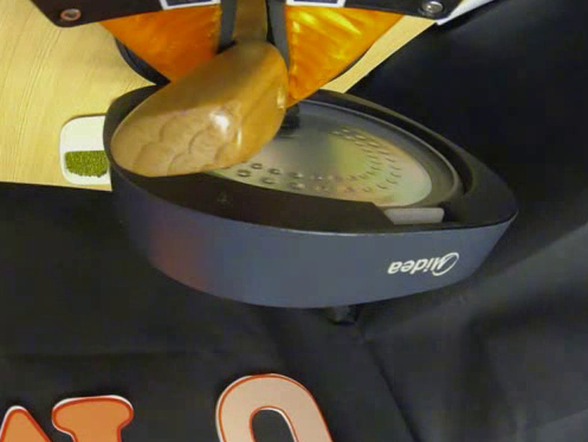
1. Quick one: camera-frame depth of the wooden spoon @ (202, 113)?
8.5 centimetres
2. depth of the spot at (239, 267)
11.4 centimetres
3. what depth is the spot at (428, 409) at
92.5 centimetres
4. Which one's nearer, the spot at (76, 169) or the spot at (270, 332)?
the spot at (76, 169)
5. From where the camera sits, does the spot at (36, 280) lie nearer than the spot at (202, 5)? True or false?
false
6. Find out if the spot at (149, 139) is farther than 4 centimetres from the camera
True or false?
true
